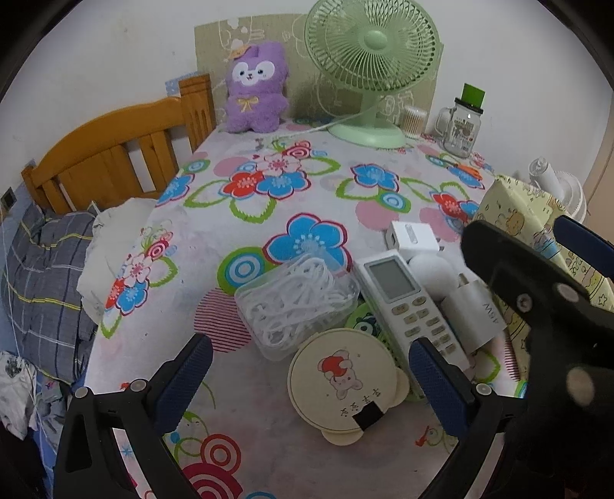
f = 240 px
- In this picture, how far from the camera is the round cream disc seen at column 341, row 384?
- 5in.
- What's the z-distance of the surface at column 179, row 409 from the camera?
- 3in.
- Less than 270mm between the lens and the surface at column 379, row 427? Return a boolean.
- True
